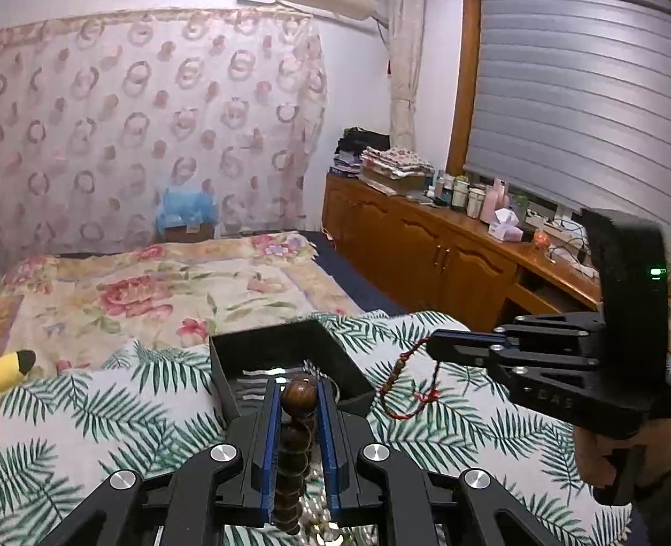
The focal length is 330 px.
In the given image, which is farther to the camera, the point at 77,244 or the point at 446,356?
the point at 77,244

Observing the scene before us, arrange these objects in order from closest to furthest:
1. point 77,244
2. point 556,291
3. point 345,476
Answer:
point 345,476, point 556,291, point 77,244

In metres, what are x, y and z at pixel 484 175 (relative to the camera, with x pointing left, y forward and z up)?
(-0.915, 1.806, 0.604)

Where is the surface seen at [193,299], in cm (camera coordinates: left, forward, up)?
(46.4, 100.5, -8.1)

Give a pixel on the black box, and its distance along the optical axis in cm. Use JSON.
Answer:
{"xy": [327, 340], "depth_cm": 36.2}

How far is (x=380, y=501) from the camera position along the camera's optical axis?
64mm

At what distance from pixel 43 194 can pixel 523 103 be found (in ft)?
9.246

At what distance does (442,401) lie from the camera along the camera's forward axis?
1.202 feet

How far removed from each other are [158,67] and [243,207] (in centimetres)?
110.4

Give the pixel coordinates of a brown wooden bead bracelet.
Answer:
(295,457)

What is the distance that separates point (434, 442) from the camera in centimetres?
30.9

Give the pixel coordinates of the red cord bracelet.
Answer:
(407, 388)

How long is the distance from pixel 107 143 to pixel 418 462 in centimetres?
207.9

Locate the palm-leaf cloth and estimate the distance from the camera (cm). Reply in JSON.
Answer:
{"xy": [97, 425], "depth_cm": 23.8}

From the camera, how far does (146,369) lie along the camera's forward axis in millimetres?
325

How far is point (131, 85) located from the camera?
141.4 centimetres

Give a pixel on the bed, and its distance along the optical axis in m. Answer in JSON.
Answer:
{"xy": [172, 286], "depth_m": 1.048}

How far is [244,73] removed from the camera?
5.716ft

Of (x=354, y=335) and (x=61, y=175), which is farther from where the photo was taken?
(x=61, y=175)

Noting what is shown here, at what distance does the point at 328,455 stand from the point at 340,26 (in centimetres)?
258.1

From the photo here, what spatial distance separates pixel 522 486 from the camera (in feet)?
0.843

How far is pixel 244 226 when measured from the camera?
7.065 ft
